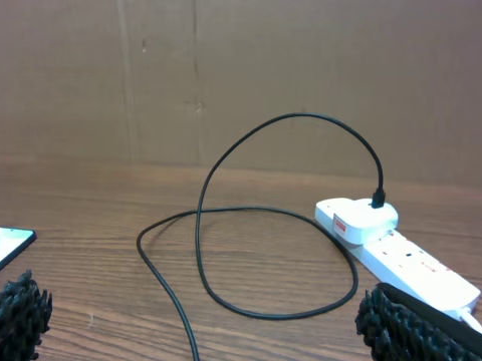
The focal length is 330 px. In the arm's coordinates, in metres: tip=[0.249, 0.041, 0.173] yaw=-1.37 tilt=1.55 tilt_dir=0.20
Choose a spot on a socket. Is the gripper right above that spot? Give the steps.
Socket: at (406, 255)
Going straight down, the gripper lands: below the picture
Offset right in the picture ≈ 0.209 m
Offset up in the picture ≈ 0.216 m
Picture right, in the arm's axes = (cos(yaw), sin(yaw)) = (cos(-1.37), sin(-1.37)) = (0.199, -0.980)
Picture up, in the arm's axes = (-sin(yaw), cos(yaw)) = (0.980, 0.199)
Move = offset right × picture right + offset up × picture up = 0.209 × (0.199, -0.980) + 0.216 × (0.980, 0.199) = (0.253, -0.162) m
Target = tip + move = (0.249, 0.041) + (0.253, -0.162) = (0.502, -0.121) m
Distance to move = √(0.253² + (-0.162)²) = 0.300 m
Lined up (within 0.02 m)? 0.300 ≥ 0.02, so no
